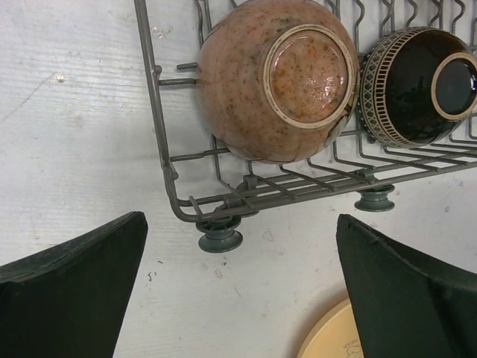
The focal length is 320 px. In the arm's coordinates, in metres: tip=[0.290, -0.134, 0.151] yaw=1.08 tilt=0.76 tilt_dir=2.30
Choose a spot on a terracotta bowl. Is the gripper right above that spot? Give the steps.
Terracotta bowl: pixel (278, 67)
Going straight down, the gripper lands at: (196, 174)
Error right in the image ≈ 0.041 m
Error up in the image ≈ 0.079 m
Image right, in the arm's axes = (cos(yaw), sin(yaw)) = (cos(1.08), sin(1.08)) = (0.471, 0.882)
Image up, in the arm's axes = (-sin(yaw), cos(yaw)) = (-0.882, 0.471)
Move = error right · image right + error up · image up = 0.041 · (0.471, 0.882) + 0.079 · (-0.882, 0.471) = (-0.050, 0.073) m
Goal = tip + move = (0.290, -0.134) + (-0.050, 0.073) = (0.240, -0.061) m
Length of the move = √((-0.050)² + 0.073²) = 0.088 m
Lined up (within 0.02 m)? 0.088 ≥ 0.02, so no
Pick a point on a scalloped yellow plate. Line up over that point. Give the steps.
Scalloped yellow plate: pixel (331, 342)
Going straight down, the gripper lands at: (196, 174)
Error right in the image ≈ 0.145 m
Error up in the image ≈ -0.197 m
Image right, in the arm's axes = (cos(yaw), sin(yaw)) = (cos(1.08), sin(1.08)) = (0.471, 0.882)
Image up, in the arm's axes = (-sin(yaw), cos(yaw)) = (-0.882, 0.471)
Move = error right · image right + error up · image up = 0.145 · (0.471, 0.882) + (-0.197) · (-0.882, 0.471) = (0.242, 0.035) m
Goal = tip + move = (0.290, -0.134) + (0.242, 0.035) = (0.532, -0.099) m
Length of the move = √(0.242² + 0.035²) = 0.245 m
Lined up to begin with (within 0.02 m)? 0.245 ≥ 0.02, so no
